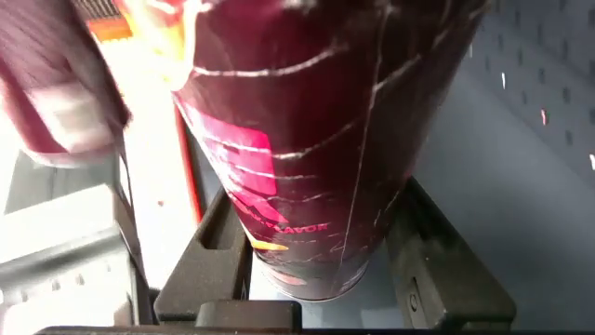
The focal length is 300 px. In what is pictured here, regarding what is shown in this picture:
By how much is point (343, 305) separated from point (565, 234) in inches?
6.56

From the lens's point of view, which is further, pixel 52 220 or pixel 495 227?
pixel 52 220

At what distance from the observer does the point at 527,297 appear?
19.3 cm

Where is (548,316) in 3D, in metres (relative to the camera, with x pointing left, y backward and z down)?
(-0.156, -0.186, 0.092)

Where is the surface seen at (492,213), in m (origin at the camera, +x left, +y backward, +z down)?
(-0.146, -0.225, 0.034)

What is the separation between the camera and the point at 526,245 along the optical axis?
0.21 metres

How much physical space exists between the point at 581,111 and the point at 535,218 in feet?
0.28

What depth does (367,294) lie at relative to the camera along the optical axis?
0.659ft

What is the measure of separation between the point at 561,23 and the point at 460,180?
0.427 ft

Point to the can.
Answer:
(307, 140)

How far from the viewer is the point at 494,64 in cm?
27.1

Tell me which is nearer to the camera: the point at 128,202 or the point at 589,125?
the point at 589,125

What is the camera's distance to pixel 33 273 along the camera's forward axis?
34.6 centimetres

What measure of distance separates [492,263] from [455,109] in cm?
14.8

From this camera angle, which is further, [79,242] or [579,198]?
[79,242]

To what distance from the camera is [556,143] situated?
0.24 metres

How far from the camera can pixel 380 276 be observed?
0.672 ft

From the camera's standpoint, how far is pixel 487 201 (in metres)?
0.23
